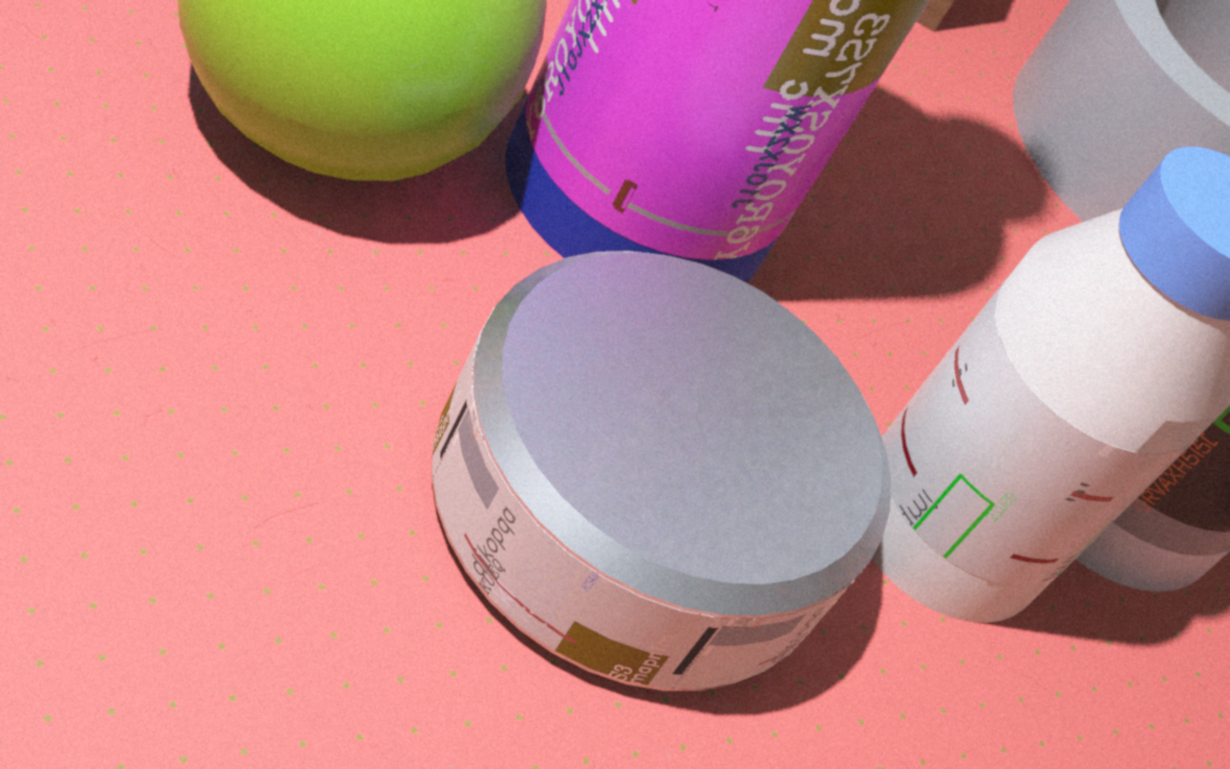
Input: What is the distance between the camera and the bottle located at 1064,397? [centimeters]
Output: Its depth is about 32.2 cm.
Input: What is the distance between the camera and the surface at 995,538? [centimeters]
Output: Its depth is about 34.8 cm.
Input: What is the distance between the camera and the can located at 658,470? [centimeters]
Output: Its depth is about 31.5 cm.
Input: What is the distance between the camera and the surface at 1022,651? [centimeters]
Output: Its depth is about 37.0 cm.
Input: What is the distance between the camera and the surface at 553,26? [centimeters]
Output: Its depth is about 44.4 cm.
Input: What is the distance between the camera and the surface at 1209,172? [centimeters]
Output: Its depth is about 31.5 cm.
